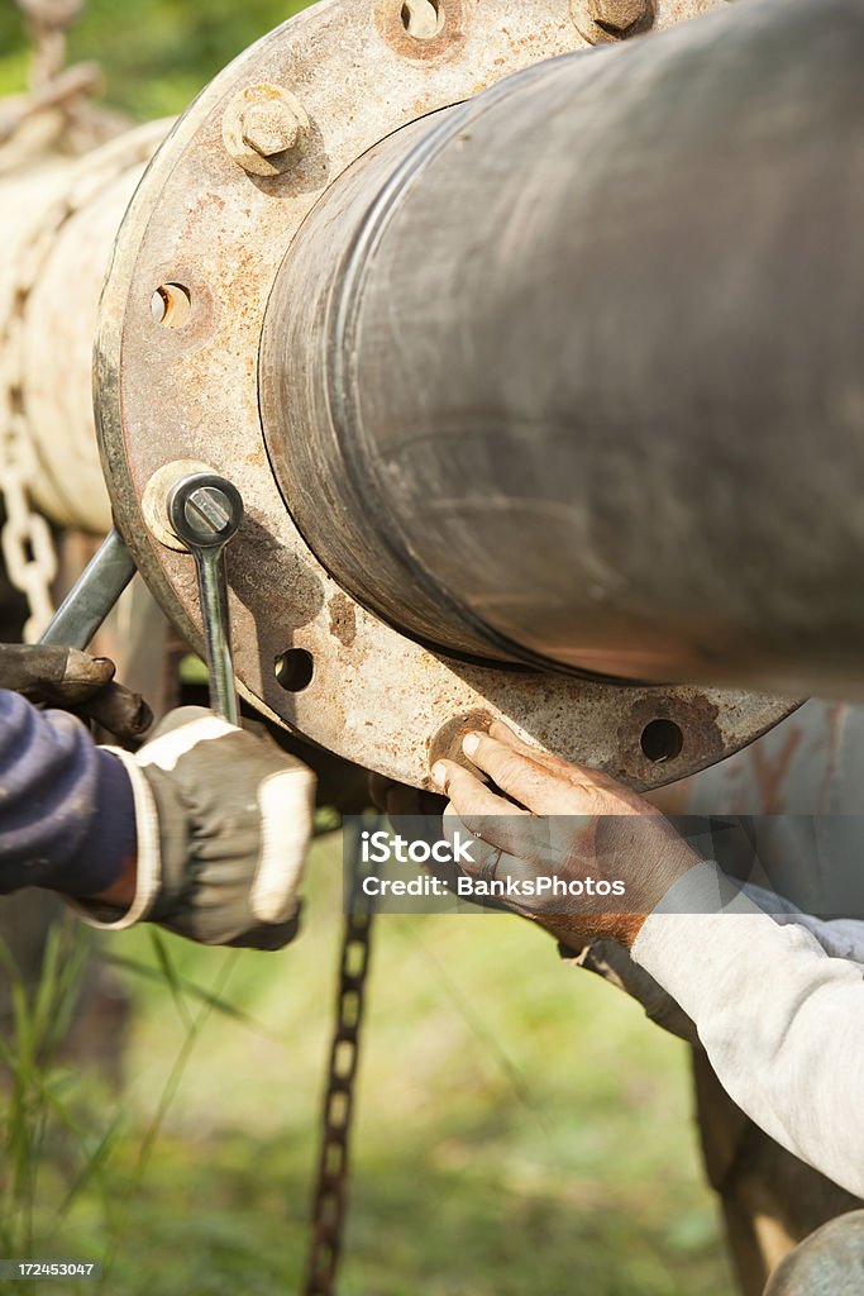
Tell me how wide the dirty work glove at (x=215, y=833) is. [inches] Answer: 5.0 inches
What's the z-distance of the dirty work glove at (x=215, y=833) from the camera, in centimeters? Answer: 126.6 centimeters
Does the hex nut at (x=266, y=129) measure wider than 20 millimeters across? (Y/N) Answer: Y
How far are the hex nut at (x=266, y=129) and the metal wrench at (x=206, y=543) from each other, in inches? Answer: 10.1 inches
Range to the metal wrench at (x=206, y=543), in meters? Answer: 1.321 meters
